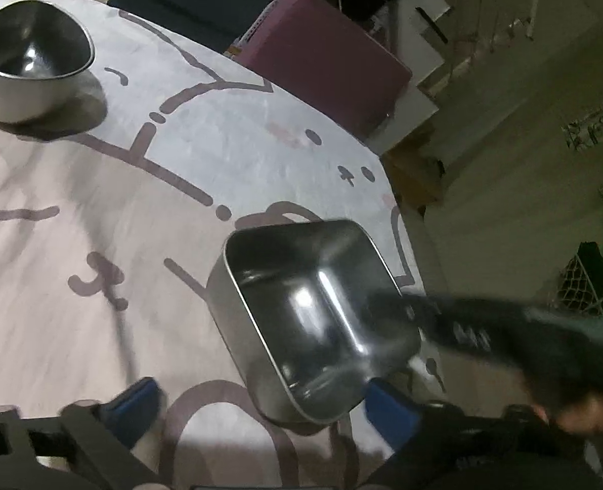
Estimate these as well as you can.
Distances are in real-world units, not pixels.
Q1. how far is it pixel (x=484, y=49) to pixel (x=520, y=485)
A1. about 235.0 cm

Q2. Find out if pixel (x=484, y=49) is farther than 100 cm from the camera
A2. yes

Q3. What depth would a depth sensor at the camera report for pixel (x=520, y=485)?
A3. about 5.2 cm

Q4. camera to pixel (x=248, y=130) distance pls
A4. about 34.2 cm

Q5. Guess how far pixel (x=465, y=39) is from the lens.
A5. about 174.8 cm

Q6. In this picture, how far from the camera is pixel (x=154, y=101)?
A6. about 28.0 cm

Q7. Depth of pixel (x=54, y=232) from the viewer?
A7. about 16.7 cm

